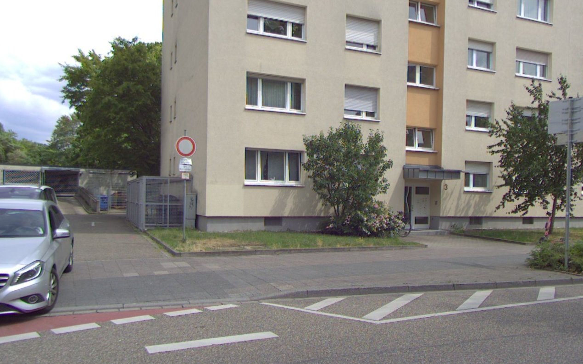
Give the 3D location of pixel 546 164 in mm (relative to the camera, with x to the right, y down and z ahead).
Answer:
(10541, -666, 19145)

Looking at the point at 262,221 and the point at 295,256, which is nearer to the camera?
the point at 295,256

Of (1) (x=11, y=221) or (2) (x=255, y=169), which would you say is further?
(2) (x=255, y=169)

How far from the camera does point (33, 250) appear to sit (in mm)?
6001

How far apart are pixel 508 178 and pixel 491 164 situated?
2.84 m

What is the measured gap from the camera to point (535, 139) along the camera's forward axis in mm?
18854

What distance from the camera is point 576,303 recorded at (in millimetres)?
6984

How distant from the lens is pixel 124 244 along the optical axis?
471 inches

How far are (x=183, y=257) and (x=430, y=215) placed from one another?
14335mm

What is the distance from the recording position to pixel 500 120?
881 inches

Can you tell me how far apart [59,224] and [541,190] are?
60.4ft

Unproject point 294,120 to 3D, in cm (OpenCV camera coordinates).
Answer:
(10, -231, 1790)

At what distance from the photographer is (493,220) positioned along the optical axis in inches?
880

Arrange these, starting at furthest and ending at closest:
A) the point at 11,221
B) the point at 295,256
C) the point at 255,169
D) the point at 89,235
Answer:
the point at 255,169 > the point at 89,235 > the point at 295,256 > the point at 11,221

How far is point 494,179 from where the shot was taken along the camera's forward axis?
72.9ft

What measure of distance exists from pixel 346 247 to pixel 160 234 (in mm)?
5677

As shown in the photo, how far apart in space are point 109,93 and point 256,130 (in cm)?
1360

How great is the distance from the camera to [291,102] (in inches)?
729

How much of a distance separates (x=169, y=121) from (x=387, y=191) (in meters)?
12.1

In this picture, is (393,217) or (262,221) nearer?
(393,217)

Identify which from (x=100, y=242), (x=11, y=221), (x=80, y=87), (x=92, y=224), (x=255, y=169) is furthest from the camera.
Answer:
(x=80, y=87)

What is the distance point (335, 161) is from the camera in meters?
16.1

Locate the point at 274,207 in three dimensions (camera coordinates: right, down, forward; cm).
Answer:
(-68, 94, 1750)
